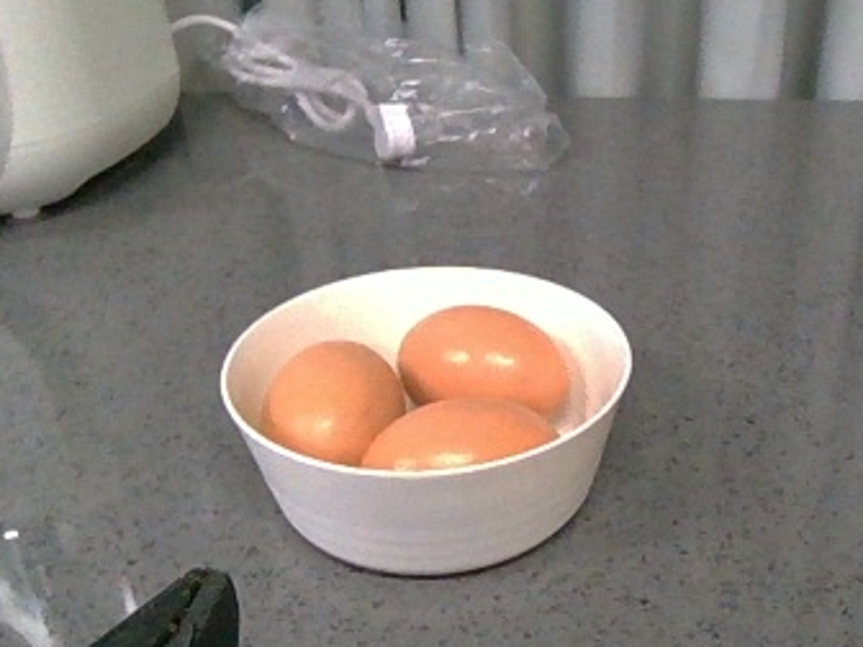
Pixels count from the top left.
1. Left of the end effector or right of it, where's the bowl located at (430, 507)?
Left
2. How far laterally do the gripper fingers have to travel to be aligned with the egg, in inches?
1 inch left
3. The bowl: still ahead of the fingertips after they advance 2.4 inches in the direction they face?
Yes
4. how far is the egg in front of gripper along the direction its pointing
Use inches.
Around 8 inches
